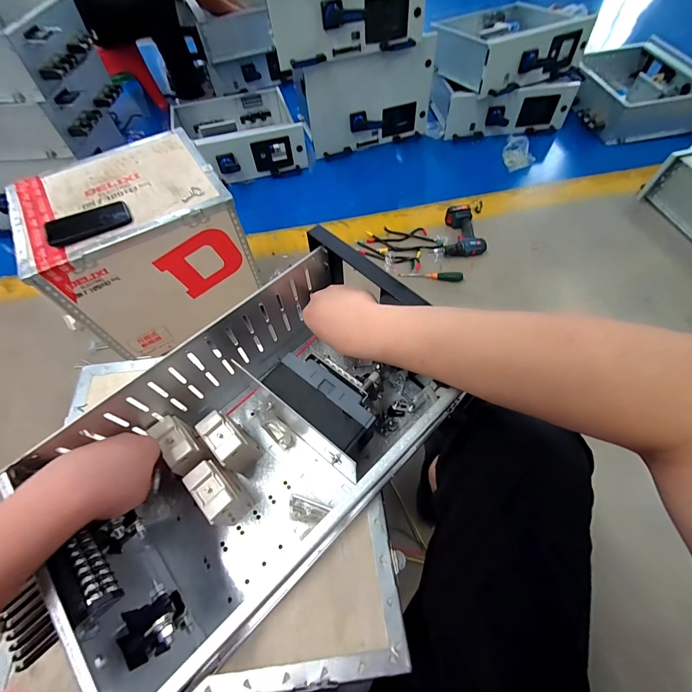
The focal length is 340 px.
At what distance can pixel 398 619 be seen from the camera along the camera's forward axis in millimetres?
376

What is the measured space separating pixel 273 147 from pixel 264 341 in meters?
1.37

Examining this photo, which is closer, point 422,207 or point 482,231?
point 482,231

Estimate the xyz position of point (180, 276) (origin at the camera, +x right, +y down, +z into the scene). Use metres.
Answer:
(-0.420, -0.175, 0.854)

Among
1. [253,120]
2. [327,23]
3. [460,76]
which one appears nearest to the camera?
[327,23]

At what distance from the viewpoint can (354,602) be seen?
1.251 ft

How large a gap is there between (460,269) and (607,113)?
1.17m

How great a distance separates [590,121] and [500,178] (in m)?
0.51

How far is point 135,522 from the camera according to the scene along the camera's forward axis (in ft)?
1.24

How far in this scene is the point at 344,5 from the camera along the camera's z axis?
3.884 ft

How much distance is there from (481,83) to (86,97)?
5.134ft

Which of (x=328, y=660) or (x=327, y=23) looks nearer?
(x=328, y=660)

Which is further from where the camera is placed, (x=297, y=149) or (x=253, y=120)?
(x=253, y=120)

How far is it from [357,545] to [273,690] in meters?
0.15

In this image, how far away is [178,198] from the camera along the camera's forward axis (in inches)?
30.38

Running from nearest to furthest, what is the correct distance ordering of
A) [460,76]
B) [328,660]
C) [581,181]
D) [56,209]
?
1. [328,660]
2. [56,209]
3. [581,181]
4. [460,76]

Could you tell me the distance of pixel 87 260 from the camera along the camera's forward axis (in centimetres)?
70.4

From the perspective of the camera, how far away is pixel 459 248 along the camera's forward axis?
1.22 metres

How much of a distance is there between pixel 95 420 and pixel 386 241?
3.787ft

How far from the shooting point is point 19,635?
0.27 m

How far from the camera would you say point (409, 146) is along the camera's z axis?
1.70 meters

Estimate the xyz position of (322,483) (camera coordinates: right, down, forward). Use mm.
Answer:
(-31, 180, 438)

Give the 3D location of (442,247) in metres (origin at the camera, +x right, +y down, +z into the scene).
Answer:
(0.357, -0.365, 1.252)
